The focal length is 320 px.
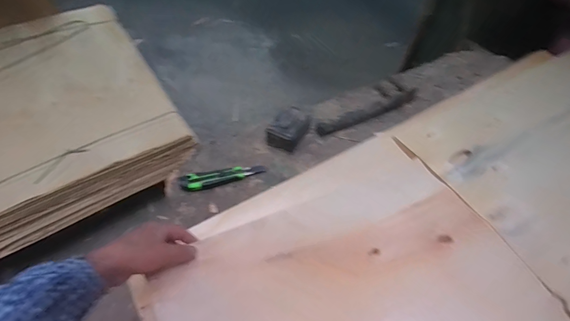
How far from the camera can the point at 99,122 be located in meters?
1.449

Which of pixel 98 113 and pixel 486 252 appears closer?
pixel 486 252

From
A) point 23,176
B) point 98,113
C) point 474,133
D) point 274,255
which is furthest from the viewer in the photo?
point 98,113

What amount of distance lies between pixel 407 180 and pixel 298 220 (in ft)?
0.836

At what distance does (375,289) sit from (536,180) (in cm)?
41.6

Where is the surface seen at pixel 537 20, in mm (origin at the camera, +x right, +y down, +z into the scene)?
(799, -441, 1019)

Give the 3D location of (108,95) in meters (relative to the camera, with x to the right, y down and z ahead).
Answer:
(-0.839, -0.307, 1.540)

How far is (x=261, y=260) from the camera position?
0.535 metres

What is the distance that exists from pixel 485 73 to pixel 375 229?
679 millimetres

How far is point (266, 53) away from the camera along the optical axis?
91.19 inches

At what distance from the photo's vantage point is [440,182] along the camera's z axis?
65.8cm

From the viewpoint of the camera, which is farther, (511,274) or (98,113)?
(98,113)

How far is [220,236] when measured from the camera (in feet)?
1.729

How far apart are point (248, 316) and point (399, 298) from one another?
0.249m

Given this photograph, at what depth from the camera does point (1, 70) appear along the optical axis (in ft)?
4.949

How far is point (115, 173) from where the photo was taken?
130.0cm

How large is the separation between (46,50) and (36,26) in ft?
0.717

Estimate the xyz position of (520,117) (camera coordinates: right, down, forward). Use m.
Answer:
(0.546, -0.099, 0.746)

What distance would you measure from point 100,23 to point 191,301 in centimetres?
184.0

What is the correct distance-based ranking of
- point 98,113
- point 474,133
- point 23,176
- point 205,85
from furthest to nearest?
1. point 205,85
2. point 98,113
3. point 23,176
4. point 474,133

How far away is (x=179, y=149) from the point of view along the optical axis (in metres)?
1.408

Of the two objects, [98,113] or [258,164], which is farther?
[98,113]

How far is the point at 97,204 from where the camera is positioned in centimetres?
130.6
